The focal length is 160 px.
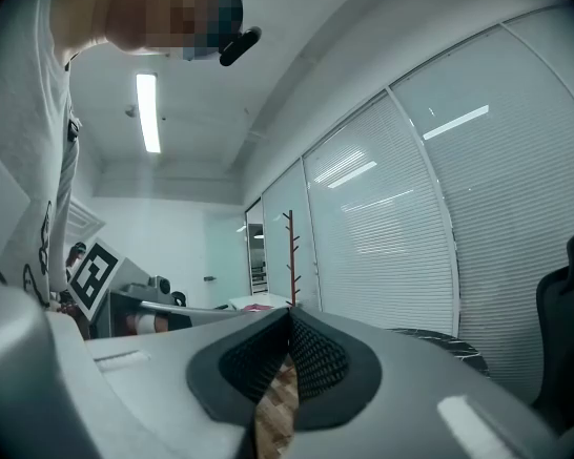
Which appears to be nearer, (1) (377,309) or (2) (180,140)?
(1) (377,309)

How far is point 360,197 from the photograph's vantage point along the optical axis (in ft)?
3.996

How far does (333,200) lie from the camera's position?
1454mm

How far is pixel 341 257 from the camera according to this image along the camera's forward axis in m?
1.346

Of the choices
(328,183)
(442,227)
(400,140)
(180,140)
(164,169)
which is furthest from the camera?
(164,169)

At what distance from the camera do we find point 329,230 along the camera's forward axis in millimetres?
1481

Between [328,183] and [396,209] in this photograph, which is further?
[328,183]

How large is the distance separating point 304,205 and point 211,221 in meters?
2.303

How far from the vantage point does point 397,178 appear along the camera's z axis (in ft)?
3.132

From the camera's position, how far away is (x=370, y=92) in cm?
106.4

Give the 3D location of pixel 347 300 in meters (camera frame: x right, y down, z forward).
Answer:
(0.522, 0.622, 1.251)

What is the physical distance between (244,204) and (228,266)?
141.4cm

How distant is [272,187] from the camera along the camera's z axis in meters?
2.484

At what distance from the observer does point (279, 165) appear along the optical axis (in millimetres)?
2319

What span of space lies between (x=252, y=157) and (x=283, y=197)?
1722 millimetres

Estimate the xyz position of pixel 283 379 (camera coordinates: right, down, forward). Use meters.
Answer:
(-0.054, 1.557, 1.272)

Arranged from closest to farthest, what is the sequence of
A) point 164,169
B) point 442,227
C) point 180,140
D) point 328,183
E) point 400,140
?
point 442,227, point 400,140, point 328,183, point 180,140, point 164,169

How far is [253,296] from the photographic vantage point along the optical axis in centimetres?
224.8

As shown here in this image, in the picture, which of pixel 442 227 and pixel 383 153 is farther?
pixel 383 153

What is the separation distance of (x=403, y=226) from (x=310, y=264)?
995 mm

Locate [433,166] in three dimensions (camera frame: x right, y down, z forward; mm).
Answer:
(920, -406, 742)

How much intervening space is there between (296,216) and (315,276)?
74.4cm

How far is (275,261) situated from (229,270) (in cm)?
139.7
